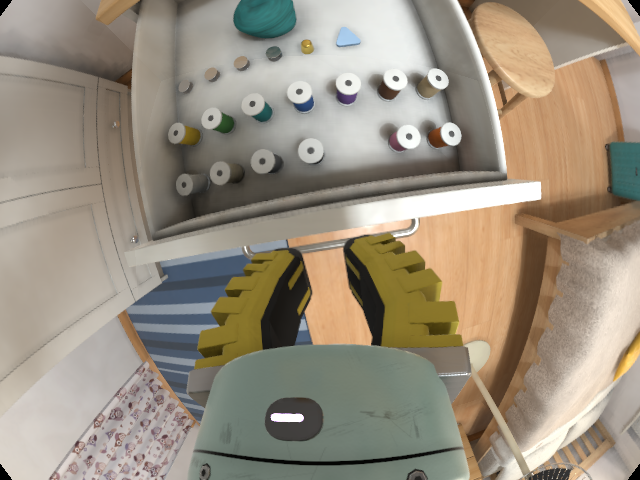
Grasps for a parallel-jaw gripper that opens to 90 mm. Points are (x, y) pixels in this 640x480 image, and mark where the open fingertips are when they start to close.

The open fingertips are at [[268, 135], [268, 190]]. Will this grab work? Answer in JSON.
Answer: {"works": false, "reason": "blocked"}

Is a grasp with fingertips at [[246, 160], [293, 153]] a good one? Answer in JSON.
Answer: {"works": true}

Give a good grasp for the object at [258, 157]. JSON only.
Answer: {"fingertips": [[247, 162], [294, 163]]}

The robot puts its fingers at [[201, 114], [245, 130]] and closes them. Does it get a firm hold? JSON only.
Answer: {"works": true}

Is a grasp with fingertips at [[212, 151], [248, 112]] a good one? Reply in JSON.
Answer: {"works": false, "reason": "blocked"}

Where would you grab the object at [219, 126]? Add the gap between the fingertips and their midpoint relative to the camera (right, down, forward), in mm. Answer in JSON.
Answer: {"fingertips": [[214, 139], [230, 106]], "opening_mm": 49, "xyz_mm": [-127, -152, 261]}

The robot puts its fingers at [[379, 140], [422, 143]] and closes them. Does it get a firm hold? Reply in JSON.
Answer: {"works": true}

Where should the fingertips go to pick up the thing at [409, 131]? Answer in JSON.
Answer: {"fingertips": [[397, 119], [403, 162]]}

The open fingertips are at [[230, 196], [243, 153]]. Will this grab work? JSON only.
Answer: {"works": false, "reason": "blocked"}

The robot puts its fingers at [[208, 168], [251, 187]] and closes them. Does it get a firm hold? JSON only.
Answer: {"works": false, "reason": "blocked"}

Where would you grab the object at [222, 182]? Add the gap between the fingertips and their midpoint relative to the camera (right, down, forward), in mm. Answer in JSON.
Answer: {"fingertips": [[228, 158], [235, 187]], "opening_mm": 40, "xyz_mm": [-113, -86, 278]}

